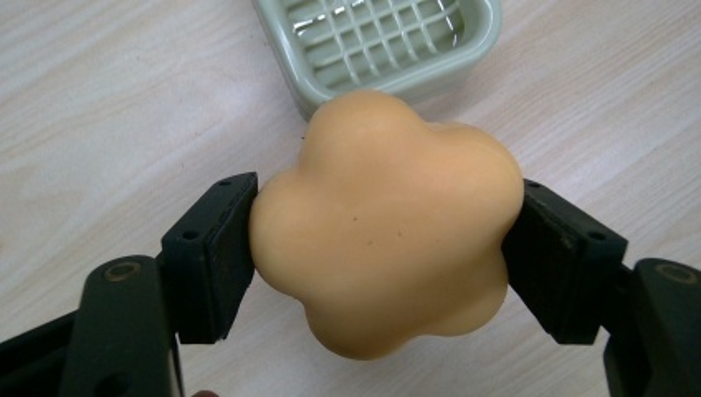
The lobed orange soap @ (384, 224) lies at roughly 0.077 metres from the camera.
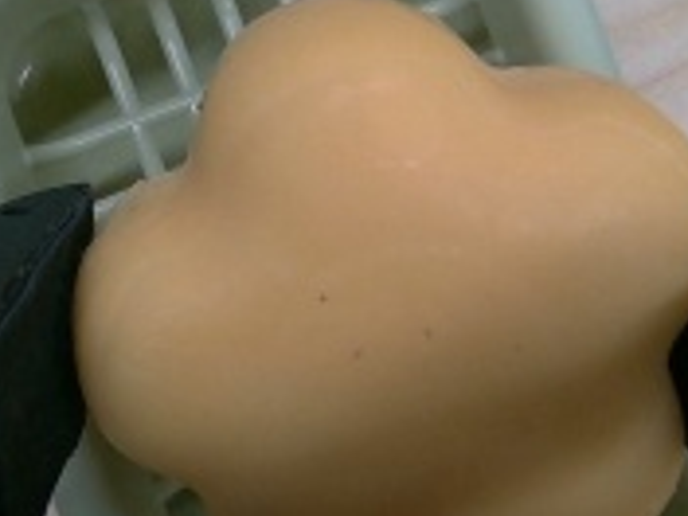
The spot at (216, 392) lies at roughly 0.077 metres from the camera.
